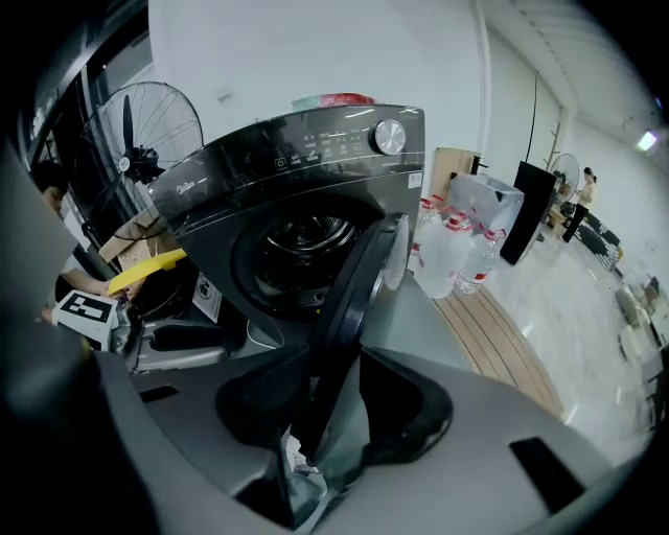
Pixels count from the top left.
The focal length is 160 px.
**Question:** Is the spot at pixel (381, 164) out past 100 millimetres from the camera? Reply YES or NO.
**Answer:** YES

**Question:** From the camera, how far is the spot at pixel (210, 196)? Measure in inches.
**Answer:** Roughly 9.0 inches.

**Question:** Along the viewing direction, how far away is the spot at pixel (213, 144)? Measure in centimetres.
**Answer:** Close to 17.6 centimetres.

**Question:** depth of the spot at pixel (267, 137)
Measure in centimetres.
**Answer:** About 19.2 centimetres.

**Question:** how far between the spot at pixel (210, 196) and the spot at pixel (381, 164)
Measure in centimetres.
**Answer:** About 32.1 centimetres apart.

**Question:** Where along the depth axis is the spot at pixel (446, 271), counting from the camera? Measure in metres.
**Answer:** Its depth is about 0.765 metres.

